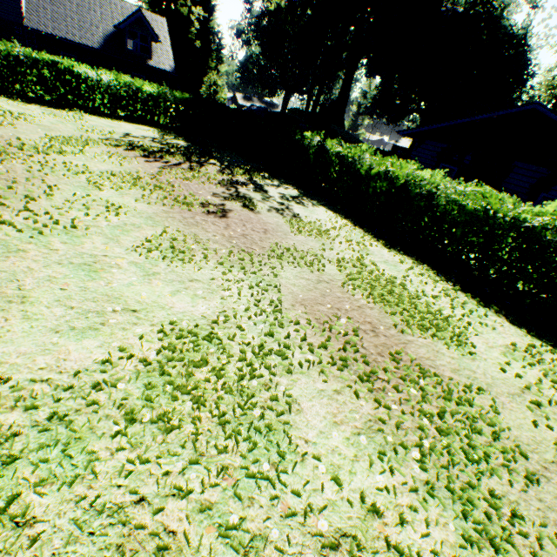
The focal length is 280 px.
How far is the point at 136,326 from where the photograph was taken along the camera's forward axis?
3.71 metres

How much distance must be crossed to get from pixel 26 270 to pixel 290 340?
400cm

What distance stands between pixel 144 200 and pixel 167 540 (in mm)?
7122

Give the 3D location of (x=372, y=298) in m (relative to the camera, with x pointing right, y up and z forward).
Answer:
(1.91, -0.42, 5.68)

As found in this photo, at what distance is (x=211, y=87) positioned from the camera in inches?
1359

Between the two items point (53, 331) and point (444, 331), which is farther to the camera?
point (444, 331)

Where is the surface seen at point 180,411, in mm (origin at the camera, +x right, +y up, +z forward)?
(-1003, -1360, 2854)

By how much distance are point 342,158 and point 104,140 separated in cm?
1044

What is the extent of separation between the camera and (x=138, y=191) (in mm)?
7945

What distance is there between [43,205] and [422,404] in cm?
781

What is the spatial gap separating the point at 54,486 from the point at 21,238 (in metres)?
4.25

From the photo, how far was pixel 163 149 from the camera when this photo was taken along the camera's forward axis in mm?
13016

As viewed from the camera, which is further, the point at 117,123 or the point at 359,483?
the point at 117,123

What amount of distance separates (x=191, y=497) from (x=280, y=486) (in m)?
0.75

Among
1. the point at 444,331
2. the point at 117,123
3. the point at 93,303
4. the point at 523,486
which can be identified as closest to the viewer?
the point at 523,486

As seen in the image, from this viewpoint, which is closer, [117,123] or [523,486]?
[523,486]

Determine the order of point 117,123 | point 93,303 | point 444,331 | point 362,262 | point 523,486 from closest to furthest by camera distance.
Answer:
1. point 523,486
2. point 93,303
3. point 444,331
4. point 362,262
5. point 117,123

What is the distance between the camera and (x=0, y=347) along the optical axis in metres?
3.00

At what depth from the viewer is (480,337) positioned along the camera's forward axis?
5473 mm

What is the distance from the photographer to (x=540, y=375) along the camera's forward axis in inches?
192

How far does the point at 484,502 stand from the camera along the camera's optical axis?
272 centimetres

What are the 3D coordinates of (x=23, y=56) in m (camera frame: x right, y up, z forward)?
(-13.50, 11.75, 14.72)

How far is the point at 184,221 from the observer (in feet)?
22.6
